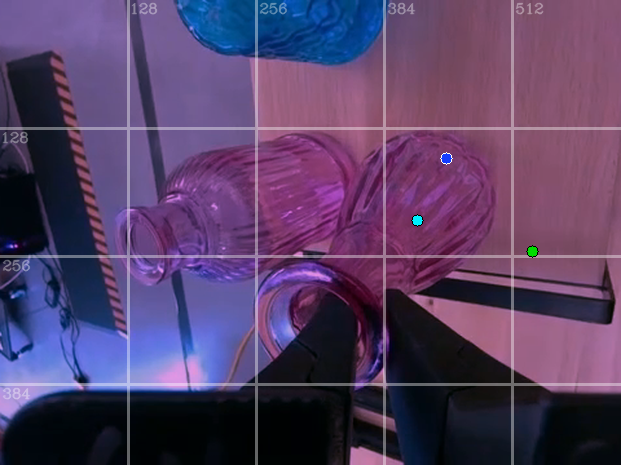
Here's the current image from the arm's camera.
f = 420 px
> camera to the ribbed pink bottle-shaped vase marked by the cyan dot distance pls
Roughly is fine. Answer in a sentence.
That's 140 millimeters.
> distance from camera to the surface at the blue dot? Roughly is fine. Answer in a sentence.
I'd estimate 162 millimeters.
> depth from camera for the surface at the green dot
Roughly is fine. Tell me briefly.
About 201 millimeters.
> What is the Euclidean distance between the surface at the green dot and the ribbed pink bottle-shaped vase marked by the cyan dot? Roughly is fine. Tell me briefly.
Around 97 millimeters.
